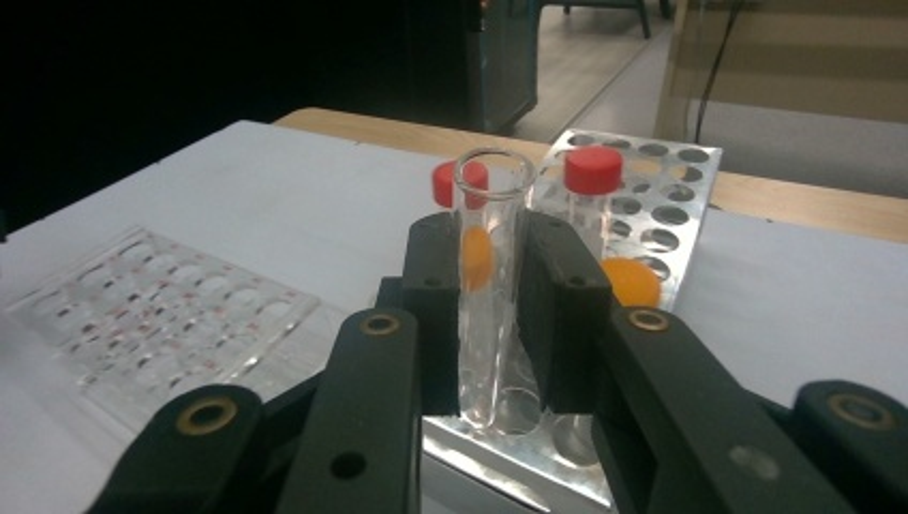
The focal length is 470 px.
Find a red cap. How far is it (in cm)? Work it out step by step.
Location: (592, 161)
Endpoints: (566, 170), (619, 170)
Size in pixels = 619 - 566 = 53 px
Actual size ≈ 1.9 cm
Depth = focal length · actual size / size in pixels = 470 · 1.9 / 53 = 16.8 cm
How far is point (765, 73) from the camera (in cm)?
125.1
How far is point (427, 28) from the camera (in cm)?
138.1
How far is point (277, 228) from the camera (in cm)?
40.5
